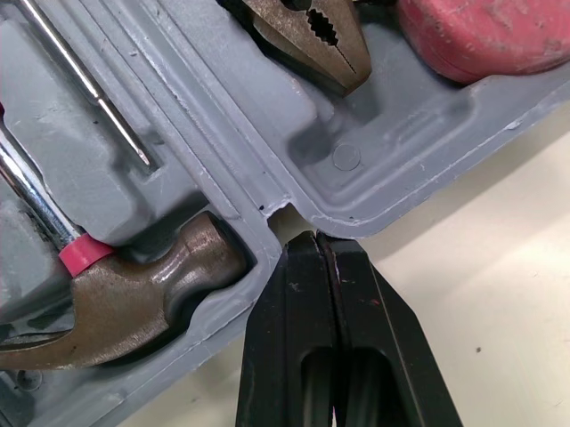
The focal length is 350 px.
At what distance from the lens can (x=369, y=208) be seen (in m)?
0.085

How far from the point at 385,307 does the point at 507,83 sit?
6.0 cm

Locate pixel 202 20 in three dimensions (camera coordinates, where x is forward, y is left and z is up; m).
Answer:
(0.088, 0.021, 0.050)

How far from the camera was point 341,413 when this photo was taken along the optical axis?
6.3 centimetres

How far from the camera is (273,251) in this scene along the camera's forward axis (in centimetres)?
8.7

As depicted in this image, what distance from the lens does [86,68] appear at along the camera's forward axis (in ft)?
0.299

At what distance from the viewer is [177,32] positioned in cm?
8.8

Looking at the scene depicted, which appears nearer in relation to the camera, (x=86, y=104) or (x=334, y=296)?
(x=334, y=296)

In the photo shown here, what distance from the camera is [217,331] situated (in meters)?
0.087

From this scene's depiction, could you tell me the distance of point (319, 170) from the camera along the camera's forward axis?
95 mm

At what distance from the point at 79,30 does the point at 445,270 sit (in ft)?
0.388

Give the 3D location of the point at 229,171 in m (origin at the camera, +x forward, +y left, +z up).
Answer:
(0.086, 0.014, 0.011)

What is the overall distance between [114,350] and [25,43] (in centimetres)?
8.7

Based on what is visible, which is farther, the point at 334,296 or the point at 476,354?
the point at 476,354

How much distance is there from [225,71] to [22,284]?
8.0cm

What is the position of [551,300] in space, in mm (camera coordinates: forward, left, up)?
(95, -74, -24)

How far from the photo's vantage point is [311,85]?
0.305 ft

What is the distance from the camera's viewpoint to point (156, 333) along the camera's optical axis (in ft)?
0.296

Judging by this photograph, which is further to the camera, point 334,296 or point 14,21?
point 14,21

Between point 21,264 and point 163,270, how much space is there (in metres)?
0.041
